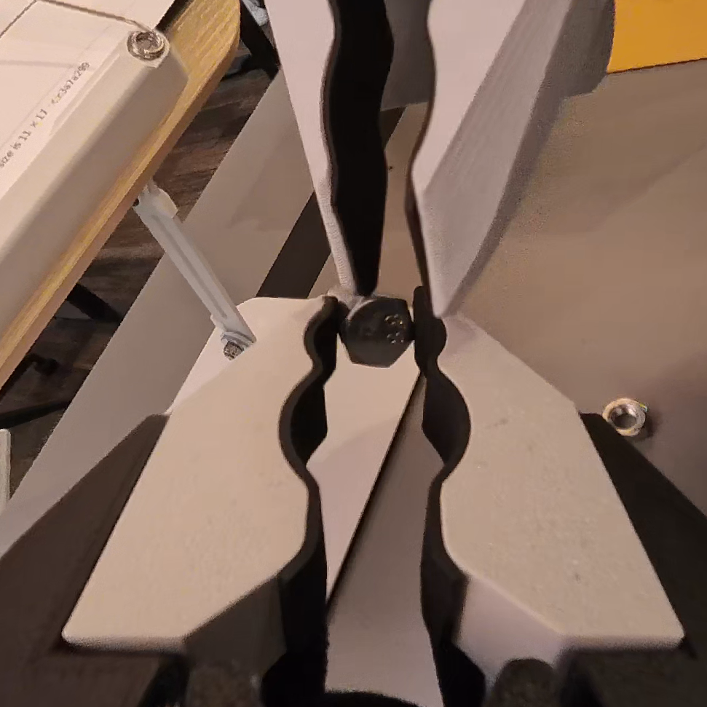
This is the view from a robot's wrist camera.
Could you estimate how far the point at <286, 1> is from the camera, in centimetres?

11.3

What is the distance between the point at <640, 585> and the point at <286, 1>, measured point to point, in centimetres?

11.5

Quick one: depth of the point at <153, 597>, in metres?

0.067

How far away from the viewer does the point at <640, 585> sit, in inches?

2.6

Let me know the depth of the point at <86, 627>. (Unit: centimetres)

6.5

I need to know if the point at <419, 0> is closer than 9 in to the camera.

Yep

